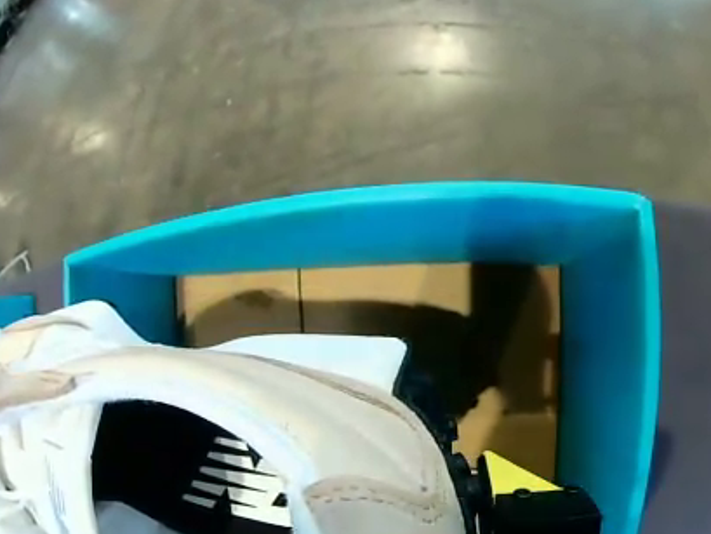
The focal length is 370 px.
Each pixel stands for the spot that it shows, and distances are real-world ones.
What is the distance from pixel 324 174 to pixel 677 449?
3.798 feet

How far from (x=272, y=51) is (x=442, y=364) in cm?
150.0

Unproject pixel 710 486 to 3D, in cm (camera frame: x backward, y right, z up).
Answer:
(-18.7, 35.1, -22.0)

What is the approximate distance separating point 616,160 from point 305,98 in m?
1.100

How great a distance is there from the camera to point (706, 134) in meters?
0.851

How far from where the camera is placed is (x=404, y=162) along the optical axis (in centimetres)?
112.4

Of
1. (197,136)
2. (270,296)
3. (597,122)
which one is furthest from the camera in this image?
(197,136)

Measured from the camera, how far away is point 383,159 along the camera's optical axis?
1142 millimetres

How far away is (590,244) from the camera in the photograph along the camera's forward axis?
0.183 metres

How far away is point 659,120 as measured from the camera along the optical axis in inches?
35.93

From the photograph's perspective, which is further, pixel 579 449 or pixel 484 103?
pixel 484 103

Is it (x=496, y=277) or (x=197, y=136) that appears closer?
(x=496, y=277)

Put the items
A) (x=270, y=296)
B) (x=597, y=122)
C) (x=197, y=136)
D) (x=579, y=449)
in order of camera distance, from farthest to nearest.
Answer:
(x=197, y=136), (x=597, y=122), (x=270, y=296), (x=579, y=449)

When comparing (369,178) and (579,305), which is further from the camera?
(369,178)

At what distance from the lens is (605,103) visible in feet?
3.193

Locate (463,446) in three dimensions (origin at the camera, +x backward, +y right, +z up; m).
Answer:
(-0.262, 0.083, -0.146)

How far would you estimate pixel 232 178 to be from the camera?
1281 millimetres

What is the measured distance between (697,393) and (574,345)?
0.164 m

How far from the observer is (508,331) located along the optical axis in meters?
0.261

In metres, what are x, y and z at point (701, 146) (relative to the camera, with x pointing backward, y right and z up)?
(-0.856, 1.221, 0.531)

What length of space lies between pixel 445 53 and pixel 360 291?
1.191 meters

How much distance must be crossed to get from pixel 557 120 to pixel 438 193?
1.154 meters

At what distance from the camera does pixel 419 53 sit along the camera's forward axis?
115.8 cm
